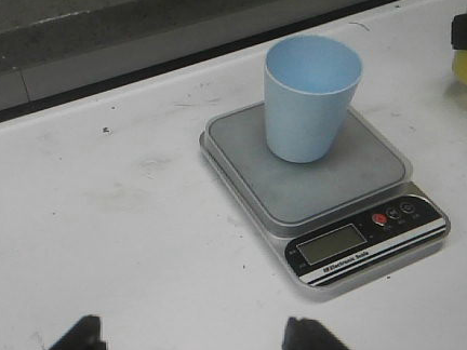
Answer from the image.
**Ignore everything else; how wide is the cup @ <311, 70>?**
6.4 centimeters

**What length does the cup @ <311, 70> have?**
9.9 centimeters

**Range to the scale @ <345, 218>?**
43.7 centimeters

